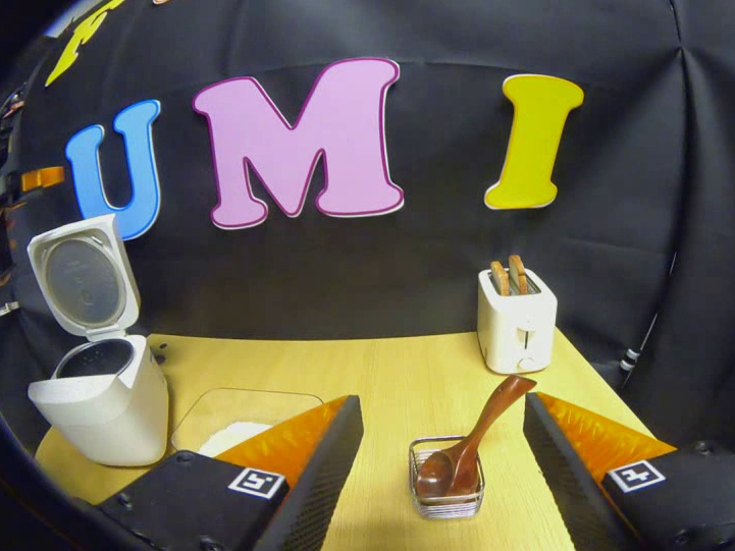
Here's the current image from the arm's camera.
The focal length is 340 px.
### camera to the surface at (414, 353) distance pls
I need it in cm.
Around 67.4 centimetres.

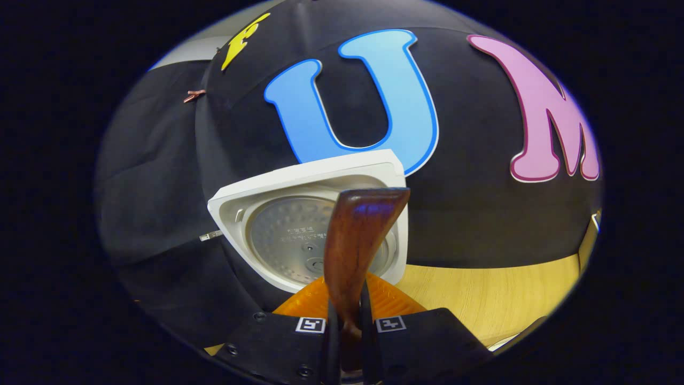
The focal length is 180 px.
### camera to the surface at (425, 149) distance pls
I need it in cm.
Around 22.7 centimetres.

